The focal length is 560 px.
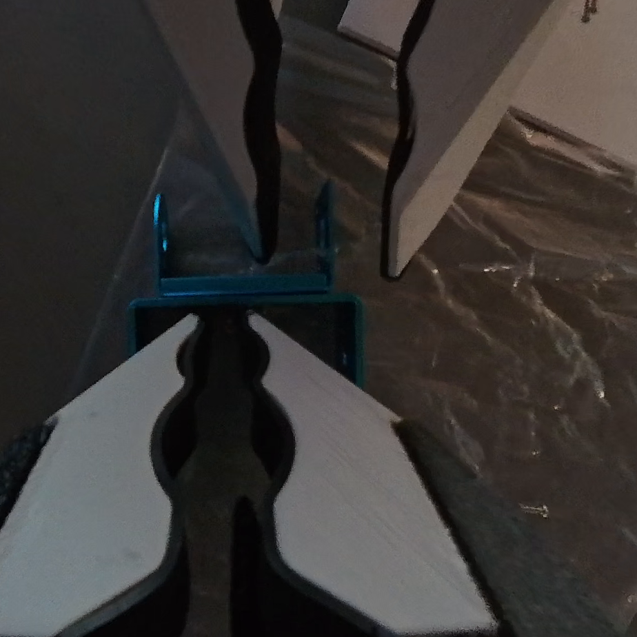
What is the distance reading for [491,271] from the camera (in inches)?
6.66

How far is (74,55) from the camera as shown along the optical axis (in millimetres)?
150

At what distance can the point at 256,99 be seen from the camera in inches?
4.70

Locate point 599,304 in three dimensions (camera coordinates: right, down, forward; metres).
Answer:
(0.077, -0.003, 0.174)

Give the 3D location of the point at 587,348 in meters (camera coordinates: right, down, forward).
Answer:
(0.074, 0.010, 0.173)

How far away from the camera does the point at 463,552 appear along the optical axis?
74 millimetres

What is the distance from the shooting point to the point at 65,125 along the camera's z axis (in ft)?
0.490

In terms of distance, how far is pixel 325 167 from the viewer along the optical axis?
0.162 meters

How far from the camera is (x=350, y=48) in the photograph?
16.4 centimetres

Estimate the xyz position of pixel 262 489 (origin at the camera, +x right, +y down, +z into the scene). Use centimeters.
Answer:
(-1.7, 5.0, 15.5)

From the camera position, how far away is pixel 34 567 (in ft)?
0.206

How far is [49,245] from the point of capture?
5.80 inches
